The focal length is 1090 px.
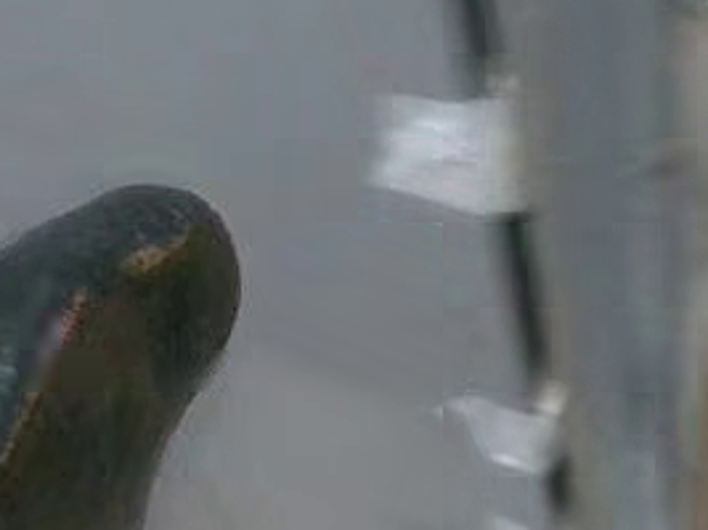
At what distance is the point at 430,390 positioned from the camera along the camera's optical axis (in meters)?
0.366

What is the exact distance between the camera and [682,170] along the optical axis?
0.258 meters

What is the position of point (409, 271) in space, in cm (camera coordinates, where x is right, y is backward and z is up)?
(1.7, -31.7, -0.2)

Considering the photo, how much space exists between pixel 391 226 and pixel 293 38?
6.4cm

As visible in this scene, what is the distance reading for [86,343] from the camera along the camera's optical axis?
0.242 ft

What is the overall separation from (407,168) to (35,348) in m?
0.215

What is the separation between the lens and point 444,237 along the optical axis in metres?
0.295

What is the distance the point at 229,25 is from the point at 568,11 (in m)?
0.094

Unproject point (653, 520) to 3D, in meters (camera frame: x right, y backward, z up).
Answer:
(0.103, -0.373, -0.088)

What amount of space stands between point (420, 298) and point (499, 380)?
1.48 inches

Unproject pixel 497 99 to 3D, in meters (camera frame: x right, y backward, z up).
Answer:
(0.033, -0.248, 0.038)

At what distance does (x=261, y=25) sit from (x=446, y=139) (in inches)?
2.13

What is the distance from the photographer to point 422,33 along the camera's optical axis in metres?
0.242

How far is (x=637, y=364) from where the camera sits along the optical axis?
0.307 meters

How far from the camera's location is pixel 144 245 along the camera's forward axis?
84 mm

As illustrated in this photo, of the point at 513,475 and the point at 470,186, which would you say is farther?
the point at 513,475

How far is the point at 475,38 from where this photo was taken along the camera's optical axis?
0.237 metres

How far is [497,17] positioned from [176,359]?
0.158 metres

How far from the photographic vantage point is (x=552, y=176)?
0.853ft
